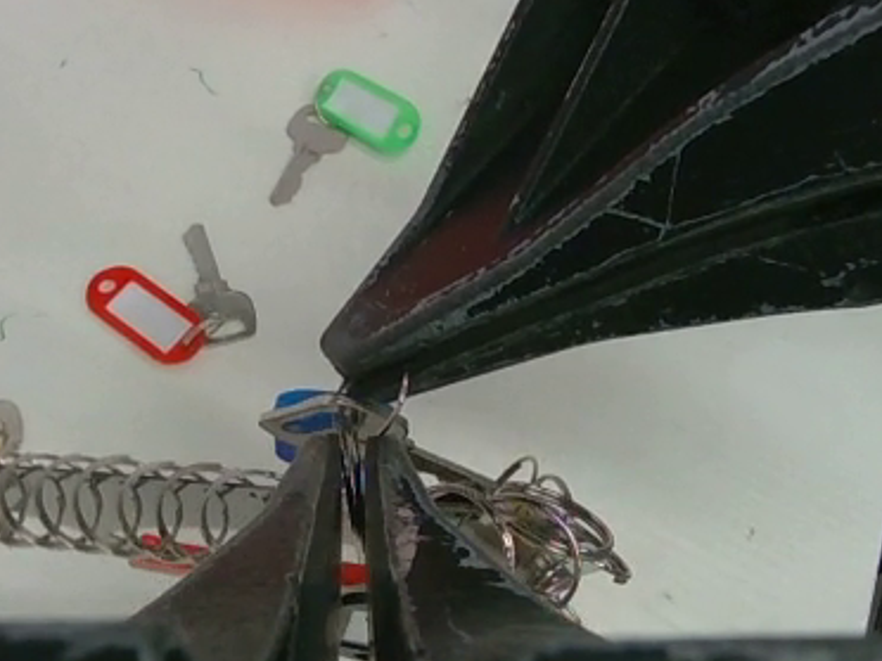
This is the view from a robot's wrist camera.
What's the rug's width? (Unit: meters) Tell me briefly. I don't see the rug anywhere in the frame.
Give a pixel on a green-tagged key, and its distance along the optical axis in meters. (363, 114), 0.374 m
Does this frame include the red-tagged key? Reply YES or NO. YES
